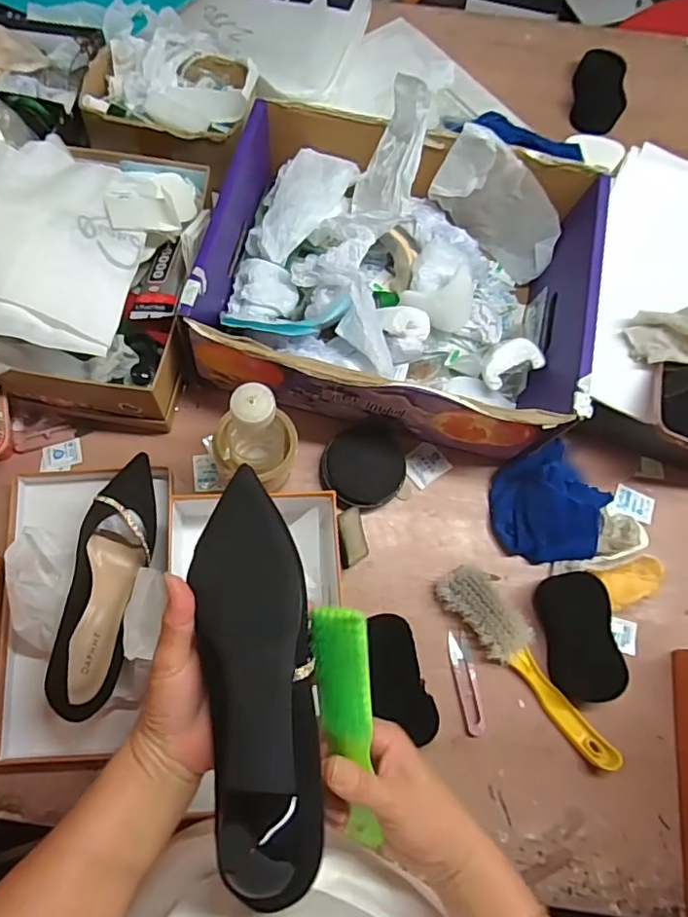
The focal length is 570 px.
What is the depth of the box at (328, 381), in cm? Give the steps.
Edge pixels: (202, 235), (594, 338)
True span across the view ≈ 46.5 cm
Apparent span = sqrt((594 - 202)^2 + (338 - 235)^2) = 405 px
Distance from the camera = focal length * true span / apparent span = 570 * 46.5 / 405 = 65.4 cm
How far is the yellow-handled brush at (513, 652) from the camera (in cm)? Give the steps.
Edge pixels: (447, 573), (623, 763)
True span across the view ≈ 26.9 cm
Apparent span = sqrt((623 - 447)^2 + (763 - 573)^2) = 259 px
Distance from the camera = focal length * true span / apparent span = 570 * 26.9 / 259 = 59.2 cm
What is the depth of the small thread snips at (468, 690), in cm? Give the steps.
Edge pixels: (452, 630), (476, 738)
True span across the view ≈ 11.5 cm
Apparent span = sqrt((476 - 452)^2 + (738 - 630)^2) = 111 px
Distance from the camera = focal length * true span / apparent span = 570 * 11.5 / 111 = 59.1 cm
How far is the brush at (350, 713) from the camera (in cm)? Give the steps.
Edge pixels: (337, 607), (355, 841)
True span across the view ≈ 14.9 cm
Apparent span = sqrt((355 - 337)^2 + (841 - 607)^2) = 235 px
Distance from the camera = focal length * true span / apparent span = 570 * 14.9 / 235 = 36.1 cm
